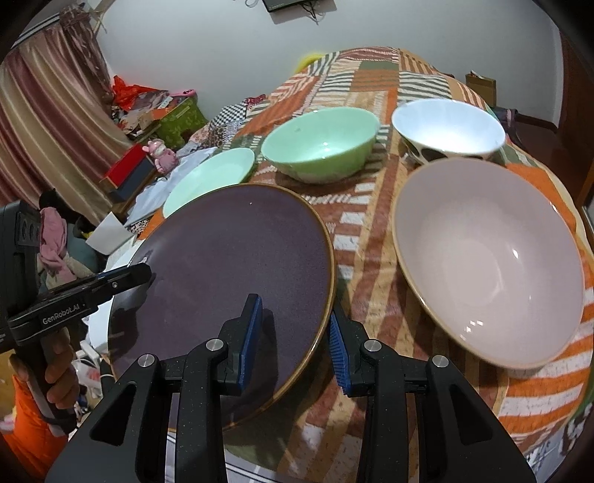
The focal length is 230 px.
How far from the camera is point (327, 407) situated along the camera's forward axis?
0.349ft

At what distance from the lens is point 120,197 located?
36.24 inches

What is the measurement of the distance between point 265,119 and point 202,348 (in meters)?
0.51

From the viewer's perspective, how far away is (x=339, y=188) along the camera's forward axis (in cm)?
23.5

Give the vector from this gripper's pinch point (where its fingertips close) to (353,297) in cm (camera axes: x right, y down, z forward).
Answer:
(4.2, -0.2, 2.1)

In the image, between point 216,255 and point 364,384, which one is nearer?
point 364,384

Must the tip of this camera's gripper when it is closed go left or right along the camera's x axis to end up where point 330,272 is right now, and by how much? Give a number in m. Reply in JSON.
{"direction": "right", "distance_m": 0.019}

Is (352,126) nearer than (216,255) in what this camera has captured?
No

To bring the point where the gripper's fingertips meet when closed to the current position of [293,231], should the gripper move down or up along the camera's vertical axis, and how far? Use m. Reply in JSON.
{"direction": "up", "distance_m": 0.046}

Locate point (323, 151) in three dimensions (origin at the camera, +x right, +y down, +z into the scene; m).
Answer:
(0.045, -0.132, 0.297)

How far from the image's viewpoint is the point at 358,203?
198mm

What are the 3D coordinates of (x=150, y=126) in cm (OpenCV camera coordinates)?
(-99.9, -85.7, 124.6)

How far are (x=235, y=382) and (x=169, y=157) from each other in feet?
3.92

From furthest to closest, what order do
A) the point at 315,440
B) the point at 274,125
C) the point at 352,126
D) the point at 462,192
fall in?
the point at 274,125
the point at 352,126
the point at 462,192
the point at 315,440

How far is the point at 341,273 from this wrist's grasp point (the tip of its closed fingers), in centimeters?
5.6

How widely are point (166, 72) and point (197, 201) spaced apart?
2.00m

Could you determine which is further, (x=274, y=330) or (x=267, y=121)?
(x=267, y=121)

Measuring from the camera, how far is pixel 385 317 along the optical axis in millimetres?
132

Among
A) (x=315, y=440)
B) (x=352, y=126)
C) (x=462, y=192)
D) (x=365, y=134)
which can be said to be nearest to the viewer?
(x=315, y=440)

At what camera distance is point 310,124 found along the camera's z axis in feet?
0.96

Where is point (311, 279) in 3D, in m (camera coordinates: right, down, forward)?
(0.011, 0.017, 0.118)

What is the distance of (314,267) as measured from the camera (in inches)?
4.77

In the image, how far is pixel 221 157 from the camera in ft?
1.35

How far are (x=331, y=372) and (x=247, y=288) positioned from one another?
73mm

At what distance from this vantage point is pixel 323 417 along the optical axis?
4.08 inches

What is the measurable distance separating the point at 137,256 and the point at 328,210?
0.632ft

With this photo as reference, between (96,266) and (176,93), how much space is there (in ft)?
4.97
